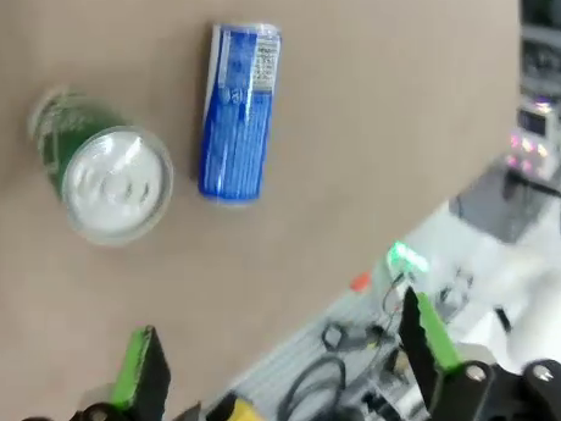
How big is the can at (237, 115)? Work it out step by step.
Real span ≈ 13.4 cm
Edge pixels: (227, 203), (248, 25)
Span in the image = √((248 - 227)² + (203 - 25)²) = 179 px
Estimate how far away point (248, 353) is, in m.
0.500
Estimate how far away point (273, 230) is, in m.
0.448
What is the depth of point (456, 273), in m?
0.740
